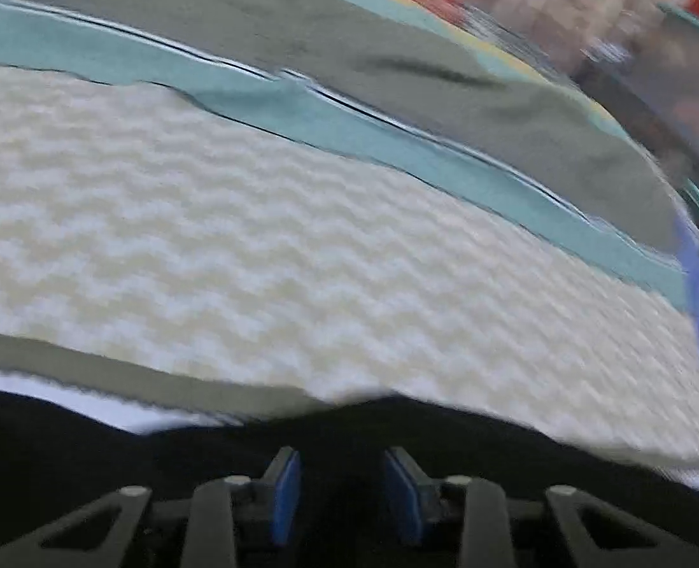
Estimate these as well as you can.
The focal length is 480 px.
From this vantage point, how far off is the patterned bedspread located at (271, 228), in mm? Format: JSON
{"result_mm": 318}

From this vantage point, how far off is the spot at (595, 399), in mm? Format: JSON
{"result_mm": 335}

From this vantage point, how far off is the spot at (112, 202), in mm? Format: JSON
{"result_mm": 272}

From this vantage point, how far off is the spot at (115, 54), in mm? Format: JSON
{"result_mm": 384}

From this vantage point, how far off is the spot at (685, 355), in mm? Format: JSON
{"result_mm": 497}

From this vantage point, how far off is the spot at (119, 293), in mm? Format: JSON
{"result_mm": 230}

